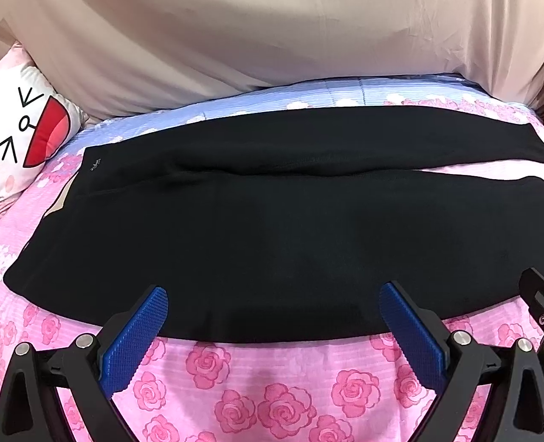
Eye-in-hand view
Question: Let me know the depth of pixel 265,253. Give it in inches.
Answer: Somewhere near 9.0 inches.

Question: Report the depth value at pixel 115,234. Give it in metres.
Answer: 0.264 metres.

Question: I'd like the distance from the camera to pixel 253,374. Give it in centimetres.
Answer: Its depth is about 16.4 centimetres.

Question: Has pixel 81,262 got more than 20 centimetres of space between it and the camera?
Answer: Yes

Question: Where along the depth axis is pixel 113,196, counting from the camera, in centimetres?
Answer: It's about 30.7 centimetres away.

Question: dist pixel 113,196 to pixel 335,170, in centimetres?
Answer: ~28.8 centimetres

